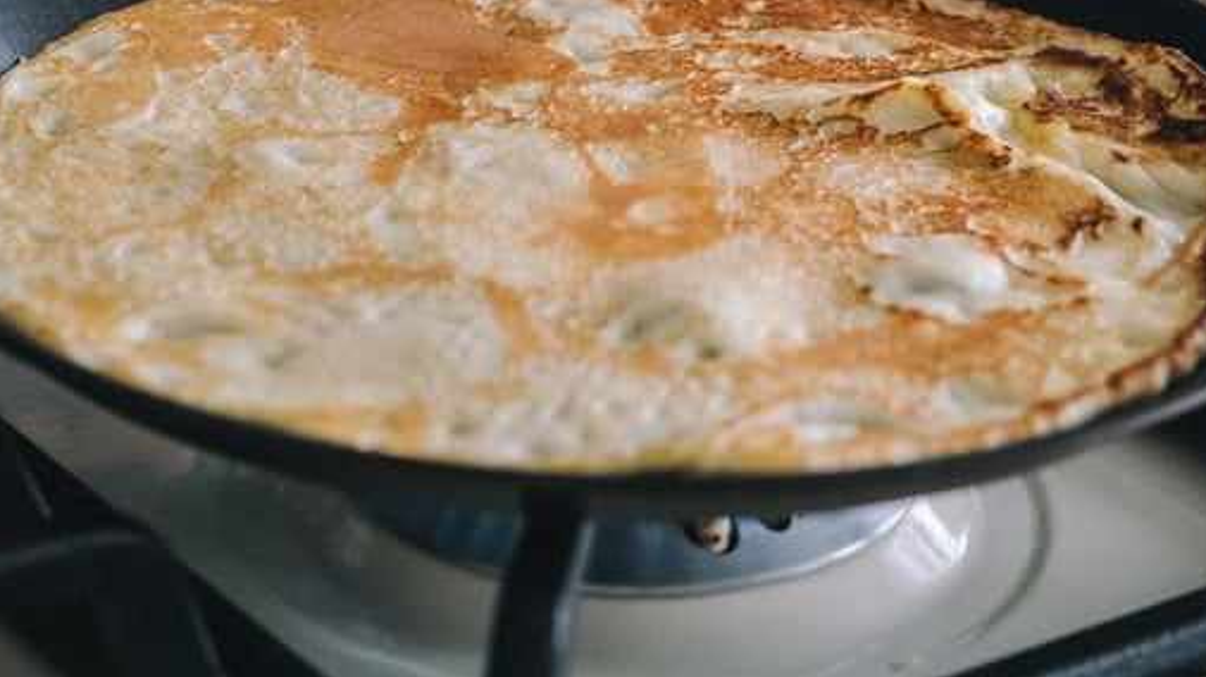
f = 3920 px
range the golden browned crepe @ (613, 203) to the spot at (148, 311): 3.6 inches.
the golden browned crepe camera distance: 29.4 inches.
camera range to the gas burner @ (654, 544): 28.8 inches.
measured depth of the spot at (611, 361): 27.7 inches.
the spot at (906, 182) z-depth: 29.9 inches.
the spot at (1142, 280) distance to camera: 28.8 inches.
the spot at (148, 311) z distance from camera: 28.3 inches.
